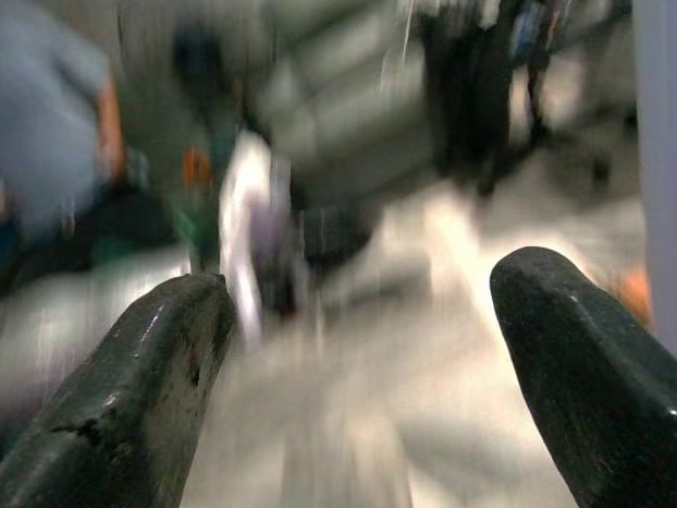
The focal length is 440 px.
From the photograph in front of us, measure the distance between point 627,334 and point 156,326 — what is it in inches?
2.87

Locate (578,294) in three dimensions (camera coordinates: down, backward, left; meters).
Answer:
(0.007, -0.073, -0.040)

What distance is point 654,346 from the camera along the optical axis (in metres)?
0.063

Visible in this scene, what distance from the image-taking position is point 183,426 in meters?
0.075

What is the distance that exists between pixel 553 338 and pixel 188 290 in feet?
0.219

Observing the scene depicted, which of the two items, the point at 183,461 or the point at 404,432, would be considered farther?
the point at 404,432

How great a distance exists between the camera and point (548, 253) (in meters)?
0.092

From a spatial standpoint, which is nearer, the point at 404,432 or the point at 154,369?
the point at 154,369

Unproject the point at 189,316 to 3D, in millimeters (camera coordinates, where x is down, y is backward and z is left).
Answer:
(11, -79, 27)

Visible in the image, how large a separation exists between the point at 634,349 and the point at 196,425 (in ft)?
0.244

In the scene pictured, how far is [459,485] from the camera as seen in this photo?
2.733ft

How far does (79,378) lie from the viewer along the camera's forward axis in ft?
0.203

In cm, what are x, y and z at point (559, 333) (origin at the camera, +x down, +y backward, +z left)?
(1.3, -7.3, -3.7)

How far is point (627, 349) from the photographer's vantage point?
6.2 cm

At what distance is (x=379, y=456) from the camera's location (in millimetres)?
911

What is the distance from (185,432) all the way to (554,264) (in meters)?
0.075

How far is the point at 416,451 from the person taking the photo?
2.921ft

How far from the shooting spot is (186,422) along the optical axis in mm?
77

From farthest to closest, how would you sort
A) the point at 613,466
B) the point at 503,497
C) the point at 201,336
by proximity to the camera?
the point at 503,497 > the point at 201,336 > the point at 613,466

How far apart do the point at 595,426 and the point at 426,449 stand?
912 mm

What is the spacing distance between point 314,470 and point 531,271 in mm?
977

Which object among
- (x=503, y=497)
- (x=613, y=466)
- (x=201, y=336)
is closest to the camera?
(x=613, y=466)

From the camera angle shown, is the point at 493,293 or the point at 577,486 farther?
the point at 493,293
